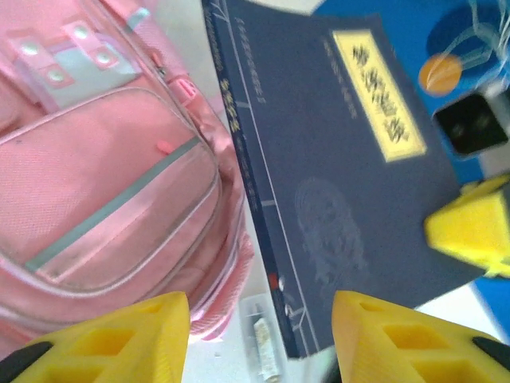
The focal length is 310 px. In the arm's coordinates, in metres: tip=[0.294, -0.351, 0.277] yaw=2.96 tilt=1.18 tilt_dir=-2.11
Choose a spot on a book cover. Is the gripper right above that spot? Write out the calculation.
Book cover: at (335, 175)
Spot straight below the gripper: (88, 354)
Offset right in the image ≈ 0.054 m
Offset up in the image ≈ 0.074 m
Image right, in the arm's axes = (cos(yaw), sin(yaw)) = (cos(2.96), sin(2.96)) = (-0.984, 0.181)
Image up, in the arm's axes = (-sin(yaw), cos(yaw)) = (-0.181, -0.984)
Move = offset right * image right + offset up * image up = 0.054 * (-0.984, 0.181) + 0.074 * (-0.181, -0.984) = (-0.067, -0.063) m
Target = tip + move = (0.294, -0.351) + (-0.067, -0.063) = (0.227, -0.414) m
Length of the move = sqrt((-0.067)^2 + (-0.063)^2) = 0.092 m
Lined up (within 0.02 m)? 0.092 >= 0.02, so no
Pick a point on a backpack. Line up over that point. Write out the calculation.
Backpack: at (103, 183)
Spot straight below the gripper: (88, 354)
Offset right in the image ≈ -0.023 m (measured in the arm's xy plane; from this camera angle, the point appears right of the landing spot)
Offset up in the image ≈ 0.133 m
Image right, in the arm's axes = (cos(yaw), sin(yaw)) = (cos(2.96), sin(2.96)) = (-0.984, 0.181)
Image up, in the arm's axes = (-sin(yaw), cos(yaw)) = (-0.181, -0.984)
Move = offset right * image right + offset up * image up = -0.023 * (-0.984, 0.181) + 0.133 * (-0.181, -0.984) = (-0.001, -0.135) m
Target = tip + move = (0.294, -0.351) + (-0.001, -0.135) = (0.293, -0.486) m
Length of the move = sqrt((-0.001)^2 + (-0.135)^2) = 0.135 m
Lined up to begin with (within 0.02 m)? 0.135 >= 0.02, so no
